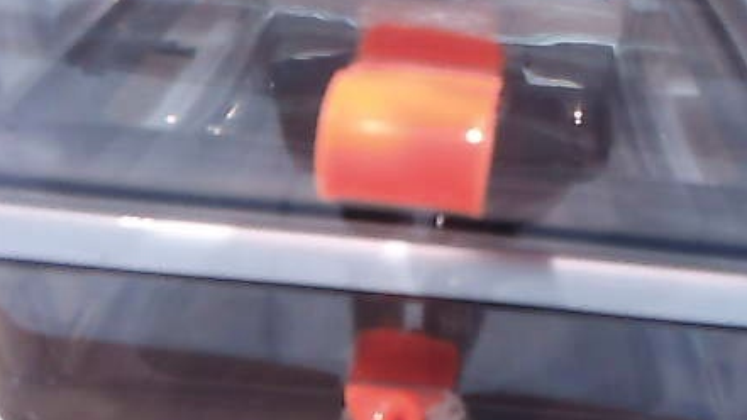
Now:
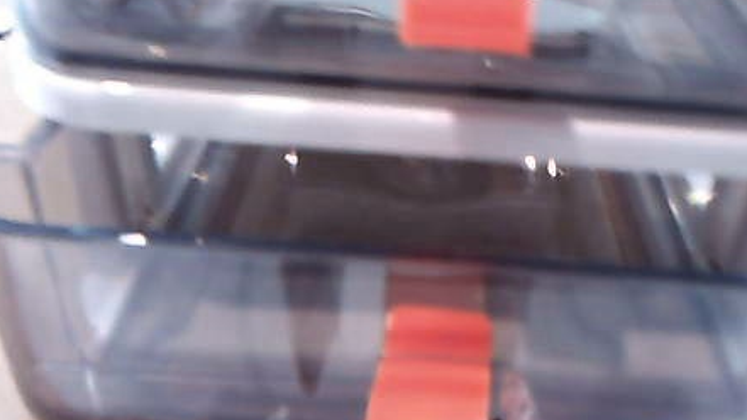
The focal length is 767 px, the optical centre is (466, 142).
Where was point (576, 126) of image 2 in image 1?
[556, 266]
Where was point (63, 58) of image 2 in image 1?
out of view
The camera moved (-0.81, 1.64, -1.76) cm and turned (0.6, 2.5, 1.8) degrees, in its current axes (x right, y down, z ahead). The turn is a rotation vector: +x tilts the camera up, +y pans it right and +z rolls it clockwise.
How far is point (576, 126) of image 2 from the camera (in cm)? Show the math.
Match in image 1: (556, 266)
Lens distortion: small
Corrected for the turn = (556, 266) rotated by (-0.6, -2.5, -1.8) degrees = (526, 271)
Disparity in y = 271 - 126 = 145 px
Pixels from centre = 271 - 142 = 129 px
Depth = (focal length · move down - pixels from centre · move ahead) / disparity = (767 · 1.64 - 129 · (-1.76)) / 145 = (1257.88 - (-227.04)) / 145 = 1484.92 / 145 = 10.2 cm
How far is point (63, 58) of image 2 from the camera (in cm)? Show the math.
Match in image 1: out of view, so can't triangulate
Depth ≈ 9.9 cm
